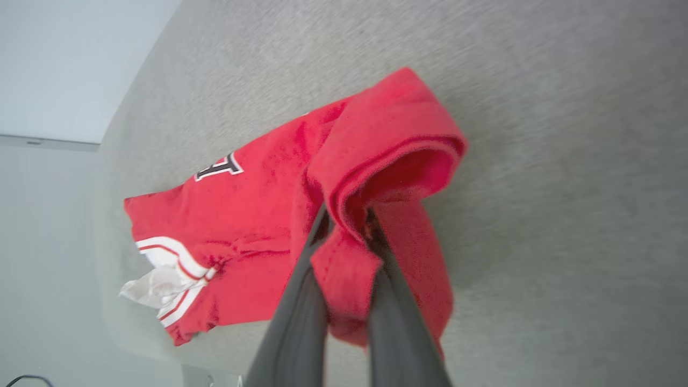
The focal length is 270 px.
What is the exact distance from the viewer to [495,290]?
13.4cm

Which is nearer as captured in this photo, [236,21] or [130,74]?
[236,21]

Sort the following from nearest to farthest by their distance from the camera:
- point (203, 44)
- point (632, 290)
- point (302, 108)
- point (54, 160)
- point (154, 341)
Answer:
point (632, 290), point (302, 108), point (203, 44), point (154, 341), point (54, 160)

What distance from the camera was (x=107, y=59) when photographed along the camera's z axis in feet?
2.029

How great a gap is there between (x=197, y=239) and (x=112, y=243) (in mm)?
346

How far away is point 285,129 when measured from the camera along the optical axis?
18.8 cm

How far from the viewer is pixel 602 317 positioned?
10.9 cm

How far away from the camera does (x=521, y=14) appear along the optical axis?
124 mm

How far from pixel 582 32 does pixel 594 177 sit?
0.065 m

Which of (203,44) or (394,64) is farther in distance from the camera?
(203,44)

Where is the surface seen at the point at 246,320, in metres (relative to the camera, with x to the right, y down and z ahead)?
(-0.090, 0.122, 0.245)

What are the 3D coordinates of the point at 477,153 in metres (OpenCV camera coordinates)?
(0.070, -0.019, 0.136)

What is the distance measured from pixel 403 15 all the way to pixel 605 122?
0.384 feet

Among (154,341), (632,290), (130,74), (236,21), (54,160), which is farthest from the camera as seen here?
(54,160)

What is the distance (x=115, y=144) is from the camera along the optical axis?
47.8cm

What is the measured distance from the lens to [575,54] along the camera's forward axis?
11.3cm

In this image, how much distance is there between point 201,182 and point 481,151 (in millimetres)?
238

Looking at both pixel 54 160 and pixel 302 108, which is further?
pixel 54 160

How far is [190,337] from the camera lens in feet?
1.049

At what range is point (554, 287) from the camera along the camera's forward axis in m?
0.119

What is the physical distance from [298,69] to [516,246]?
0.183 m

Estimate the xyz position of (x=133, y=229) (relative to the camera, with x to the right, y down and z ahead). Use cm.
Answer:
(-27.1, 5.1, 33.4)

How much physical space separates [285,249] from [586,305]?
0.588 feet
